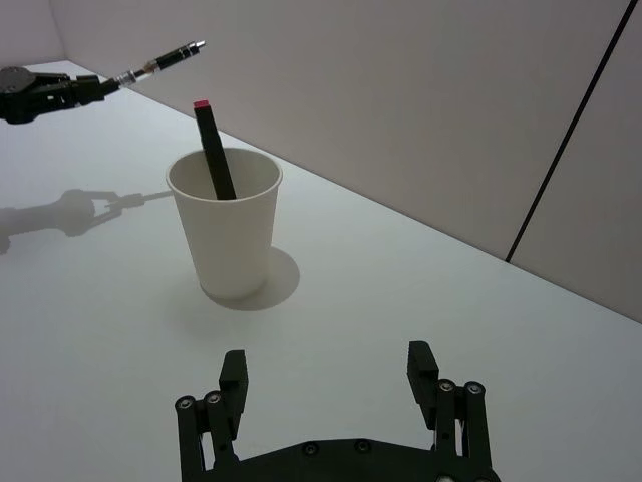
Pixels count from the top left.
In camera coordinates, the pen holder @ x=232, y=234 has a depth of 12.1 inches.
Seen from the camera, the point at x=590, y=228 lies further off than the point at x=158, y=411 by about 3.4 inches.
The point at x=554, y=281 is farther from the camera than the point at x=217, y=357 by 3.8 inches.
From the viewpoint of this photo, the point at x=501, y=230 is 16.9 inches away.
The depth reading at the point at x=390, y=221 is 19.0 inches.
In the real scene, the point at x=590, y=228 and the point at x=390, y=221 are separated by 8.0 inches, point to point.
